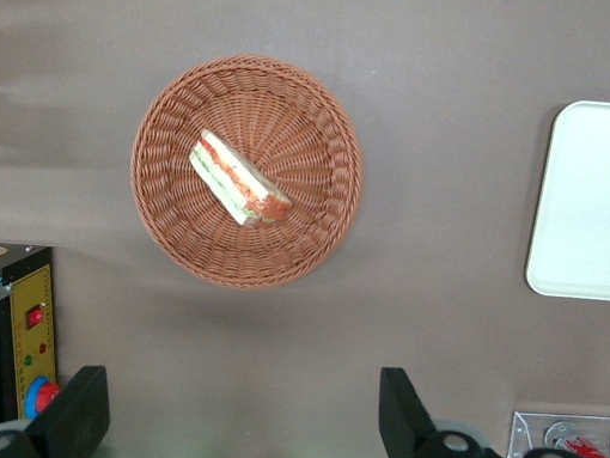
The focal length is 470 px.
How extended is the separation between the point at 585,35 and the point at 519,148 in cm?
15.9

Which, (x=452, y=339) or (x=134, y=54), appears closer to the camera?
(x=134, y=54)

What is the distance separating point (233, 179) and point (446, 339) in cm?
38.8

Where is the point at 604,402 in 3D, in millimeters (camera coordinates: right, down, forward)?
(441, 256, 704)

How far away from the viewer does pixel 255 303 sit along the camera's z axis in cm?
66.9

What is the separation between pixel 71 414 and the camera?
120mm

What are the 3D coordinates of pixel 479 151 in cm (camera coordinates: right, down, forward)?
(23.3, -10.4, 63.2)

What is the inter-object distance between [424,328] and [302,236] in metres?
0.226

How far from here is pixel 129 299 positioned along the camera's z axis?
26.20 inches

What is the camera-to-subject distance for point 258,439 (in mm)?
712

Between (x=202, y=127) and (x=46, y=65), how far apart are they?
0.227 metres

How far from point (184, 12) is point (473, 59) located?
379 millimetres

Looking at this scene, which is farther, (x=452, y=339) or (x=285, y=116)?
(x=452, y=339)

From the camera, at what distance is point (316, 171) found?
624mm

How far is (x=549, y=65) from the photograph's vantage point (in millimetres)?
611

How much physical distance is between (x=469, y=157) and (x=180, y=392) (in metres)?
0.540

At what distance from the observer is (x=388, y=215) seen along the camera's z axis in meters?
0.647

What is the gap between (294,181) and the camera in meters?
0.626

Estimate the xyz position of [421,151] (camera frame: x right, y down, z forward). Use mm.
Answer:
(156, -104, 630)

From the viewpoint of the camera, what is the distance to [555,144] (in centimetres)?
62.9
